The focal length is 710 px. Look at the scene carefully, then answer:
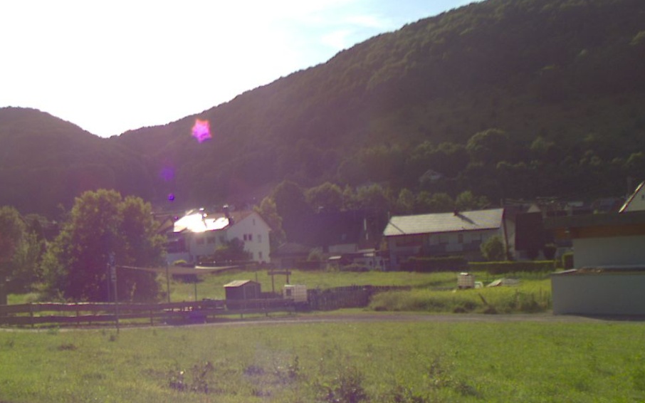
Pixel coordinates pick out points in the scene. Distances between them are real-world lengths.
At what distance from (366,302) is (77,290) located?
2180 centimetres

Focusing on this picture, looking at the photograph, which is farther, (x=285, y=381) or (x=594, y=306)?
(x=594, y=306)

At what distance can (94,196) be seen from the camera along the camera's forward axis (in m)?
54.8

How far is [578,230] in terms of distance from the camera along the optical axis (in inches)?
1561

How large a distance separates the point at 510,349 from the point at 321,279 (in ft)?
204

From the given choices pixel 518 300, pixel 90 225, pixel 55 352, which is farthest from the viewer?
pixel 90 225

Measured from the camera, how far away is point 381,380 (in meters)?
10.8

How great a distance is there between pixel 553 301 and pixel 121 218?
3155cm

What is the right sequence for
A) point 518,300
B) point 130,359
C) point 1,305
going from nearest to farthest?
point 130,359
point 1,305
point 518,300

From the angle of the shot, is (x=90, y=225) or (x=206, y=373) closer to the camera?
(x=206, y=373)

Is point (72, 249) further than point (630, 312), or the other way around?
point (72, 249)

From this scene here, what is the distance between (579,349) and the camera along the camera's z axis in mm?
18845

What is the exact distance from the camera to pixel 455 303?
4114cm

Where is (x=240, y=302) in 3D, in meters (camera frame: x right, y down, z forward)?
(-4.10, 4.85, 34.97)

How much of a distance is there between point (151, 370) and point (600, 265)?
31.4 metres

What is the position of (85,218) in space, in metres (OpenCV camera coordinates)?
(-18.63, 1.20, 53.97)

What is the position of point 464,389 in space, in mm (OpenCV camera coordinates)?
(1812, 2412, 9760)

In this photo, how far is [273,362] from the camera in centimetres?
1337

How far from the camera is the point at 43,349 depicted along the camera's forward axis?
52.9ft

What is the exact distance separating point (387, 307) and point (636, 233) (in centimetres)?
1281

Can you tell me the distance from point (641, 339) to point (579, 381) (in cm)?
1164

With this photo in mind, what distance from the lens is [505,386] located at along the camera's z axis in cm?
1035

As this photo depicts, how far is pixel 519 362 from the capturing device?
15.3m
